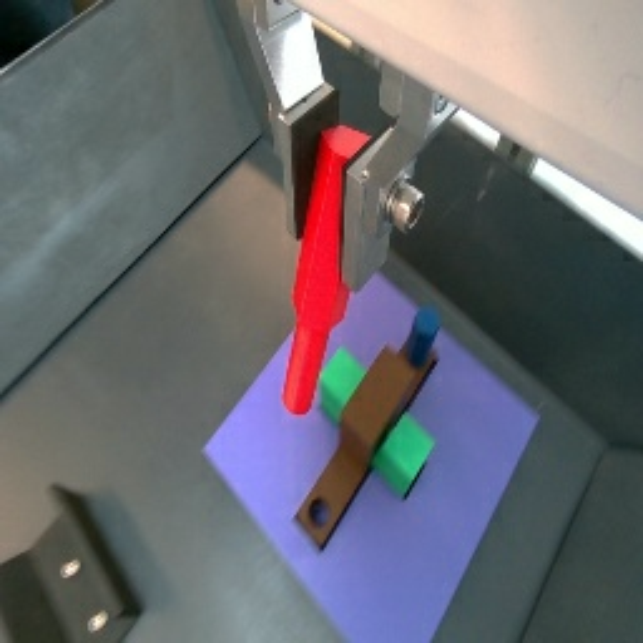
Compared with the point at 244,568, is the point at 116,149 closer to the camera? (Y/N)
N
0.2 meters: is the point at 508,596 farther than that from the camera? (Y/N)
Y
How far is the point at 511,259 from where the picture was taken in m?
0.407
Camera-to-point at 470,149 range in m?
0.387
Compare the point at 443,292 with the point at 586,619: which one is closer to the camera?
point at 586,619
